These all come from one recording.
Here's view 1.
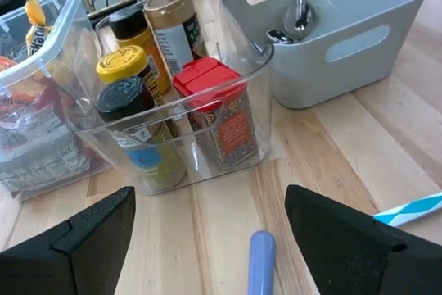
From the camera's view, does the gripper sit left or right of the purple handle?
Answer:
left
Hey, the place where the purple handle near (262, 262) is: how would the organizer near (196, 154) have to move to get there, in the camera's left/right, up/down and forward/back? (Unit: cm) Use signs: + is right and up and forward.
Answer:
4.5, -7.5, -5.1
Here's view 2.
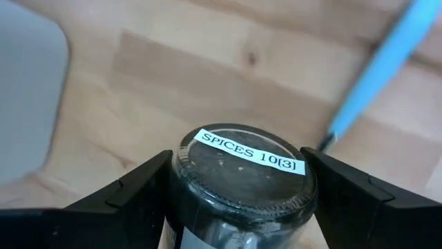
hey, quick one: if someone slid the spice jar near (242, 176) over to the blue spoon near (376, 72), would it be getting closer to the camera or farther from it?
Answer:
farther
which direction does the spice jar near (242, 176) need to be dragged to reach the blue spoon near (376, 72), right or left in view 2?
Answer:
right
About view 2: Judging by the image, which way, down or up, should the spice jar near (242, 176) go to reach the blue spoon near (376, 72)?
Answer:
up
